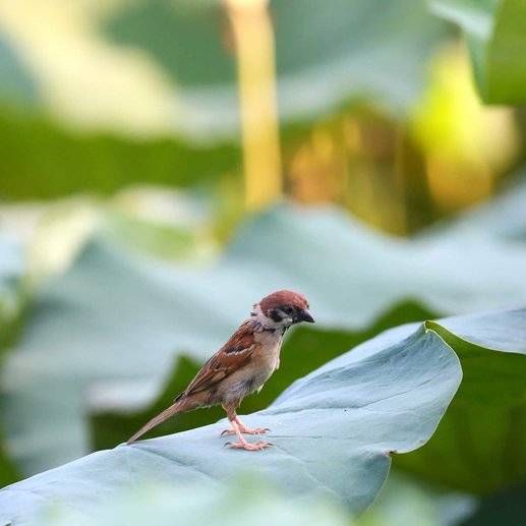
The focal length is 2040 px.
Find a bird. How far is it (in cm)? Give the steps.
Location: (241, 365)
Endpoints: (131, 443), (300, 294)
Apparent size = sqrt((300 - 131)^2 + (443 - 294)^2) = 225 px
Real size: about 13.7 cm
Depth = focal length * real size / apparent size = 2040 * 13.7 / 225 = 124.2 cm
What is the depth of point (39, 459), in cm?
182.5
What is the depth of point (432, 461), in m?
1.567
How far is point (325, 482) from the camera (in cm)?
113.9
